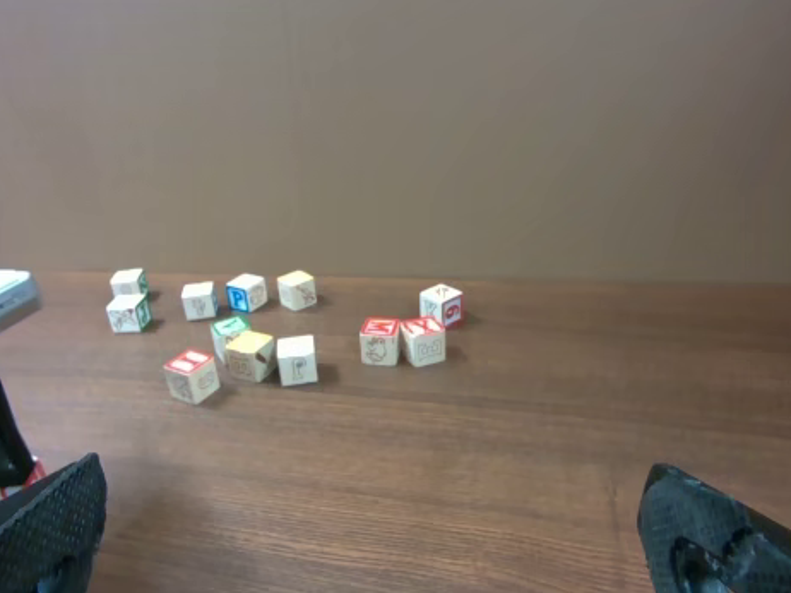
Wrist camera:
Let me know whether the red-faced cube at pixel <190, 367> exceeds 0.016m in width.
yes

